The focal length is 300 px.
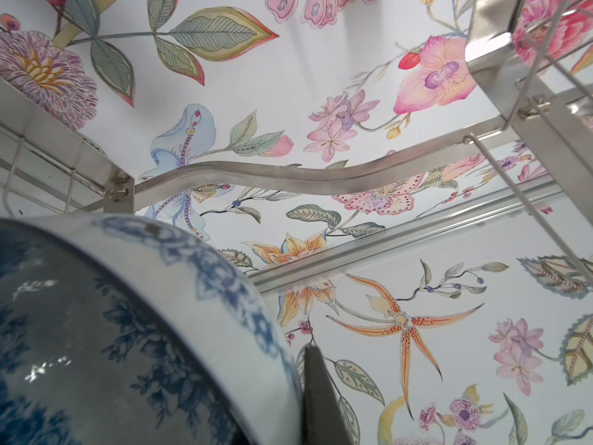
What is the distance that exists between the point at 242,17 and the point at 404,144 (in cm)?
26.1

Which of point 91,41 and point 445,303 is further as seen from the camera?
point 445,303

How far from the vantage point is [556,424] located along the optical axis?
43.7 centimetres

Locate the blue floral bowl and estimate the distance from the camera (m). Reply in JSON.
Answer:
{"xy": [104, 346], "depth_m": 0.121}

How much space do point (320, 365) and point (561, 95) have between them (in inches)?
7.82

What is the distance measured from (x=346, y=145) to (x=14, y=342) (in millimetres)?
343

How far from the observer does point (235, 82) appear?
0.888 ft

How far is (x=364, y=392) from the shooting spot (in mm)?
512

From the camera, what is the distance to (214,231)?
472 mm

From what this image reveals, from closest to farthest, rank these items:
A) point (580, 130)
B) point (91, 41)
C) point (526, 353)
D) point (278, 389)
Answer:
point (278, 389)
point (580, 130)
point (91, 41)
point (526, 353)

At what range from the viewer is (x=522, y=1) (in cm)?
16.6

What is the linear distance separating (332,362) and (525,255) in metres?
0.371

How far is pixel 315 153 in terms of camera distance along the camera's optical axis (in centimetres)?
37.7

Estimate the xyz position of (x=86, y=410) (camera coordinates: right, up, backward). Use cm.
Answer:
(-8.1, -6.7, -11.9)

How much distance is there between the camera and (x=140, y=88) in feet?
0.824

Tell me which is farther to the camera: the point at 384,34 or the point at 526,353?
the point at 526,353

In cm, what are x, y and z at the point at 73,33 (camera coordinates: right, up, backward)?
(-16.7, 13.2, -20.3)

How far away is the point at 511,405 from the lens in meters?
0.456
